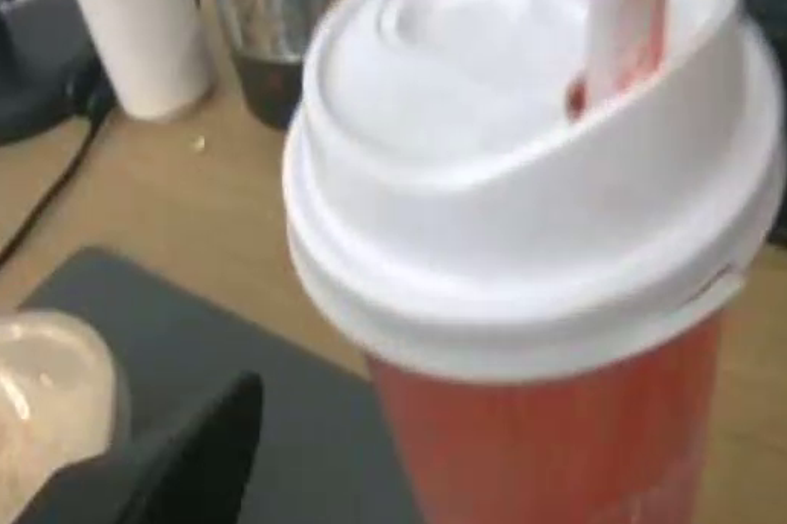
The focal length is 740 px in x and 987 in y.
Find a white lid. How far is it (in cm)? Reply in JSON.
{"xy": [484, 238], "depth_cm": 10.7}
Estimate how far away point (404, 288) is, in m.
0.11
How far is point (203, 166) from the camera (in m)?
0.48
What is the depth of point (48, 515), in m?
0.09
